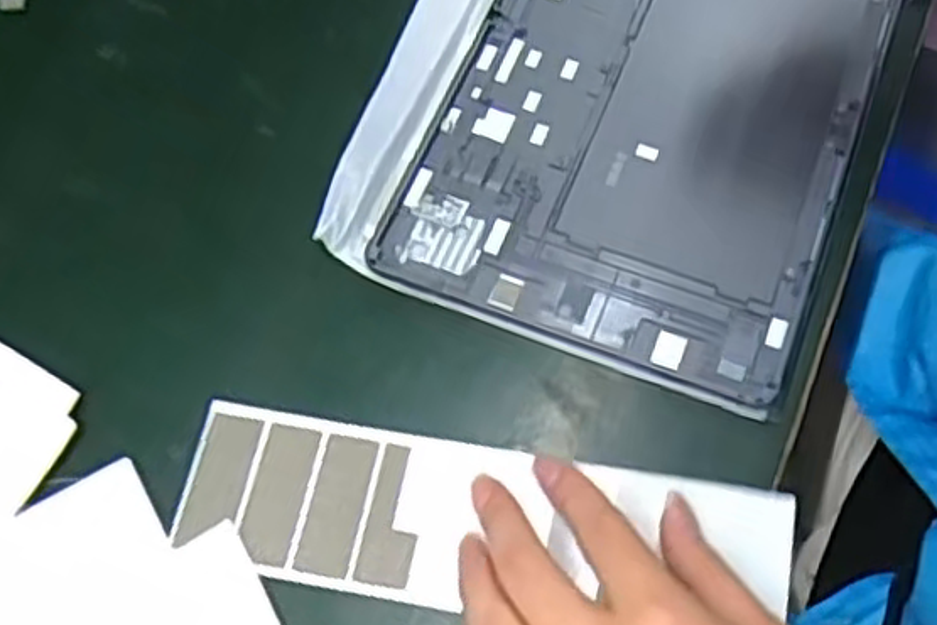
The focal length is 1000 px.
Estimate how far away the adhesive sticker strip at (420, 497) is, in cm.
35.7
